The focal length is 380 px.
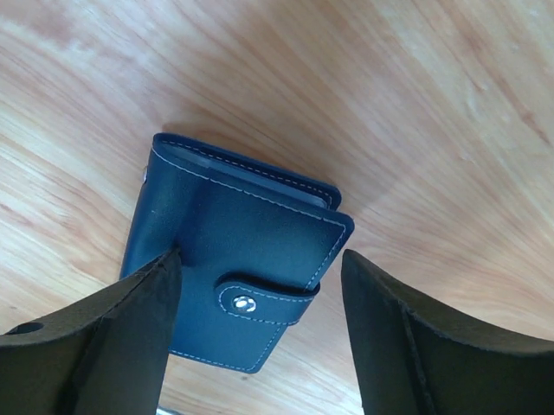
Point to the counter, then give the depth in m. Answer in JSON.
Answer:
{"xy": [454, 130], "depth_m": 0.140}

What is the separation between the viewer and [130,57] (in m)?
0.12

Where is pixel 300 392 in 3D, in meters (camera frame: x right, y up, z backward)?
(0.015, -0.116, -0.233)

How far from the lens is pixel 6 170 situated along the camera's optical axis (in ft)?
0.46

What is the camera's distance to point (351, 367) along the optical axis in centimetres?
22.0

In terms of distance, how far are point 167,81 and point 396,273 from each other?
131mm

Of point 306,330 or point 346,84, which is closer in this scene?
point 346,84

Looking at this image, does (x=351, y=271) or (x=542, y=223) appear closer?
(x=351, y=271)

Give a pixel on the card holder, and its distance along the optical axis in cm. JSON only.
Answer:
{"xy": [237, 251], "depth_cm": 13.9}

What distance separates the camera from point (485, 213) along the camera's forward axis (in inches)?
6.39

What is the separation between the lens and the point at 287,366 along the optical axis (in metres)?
0.22

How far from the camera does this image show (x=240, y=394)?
231 mm

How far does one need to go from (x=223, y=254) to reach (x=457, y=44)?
10.7cm

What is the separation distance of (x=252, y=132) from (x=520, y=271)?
14.7 cm

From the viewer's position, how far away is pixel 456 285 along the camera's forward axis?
18.6 centimetres

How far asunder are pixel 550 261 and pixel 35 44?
0.23 meters

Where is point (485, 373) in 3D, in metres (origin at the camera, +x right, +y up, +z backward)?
(0.030, -0.024, -0.054)

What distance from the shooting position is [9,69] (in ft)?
0.39

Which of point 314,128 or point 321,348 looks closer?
point 314,128
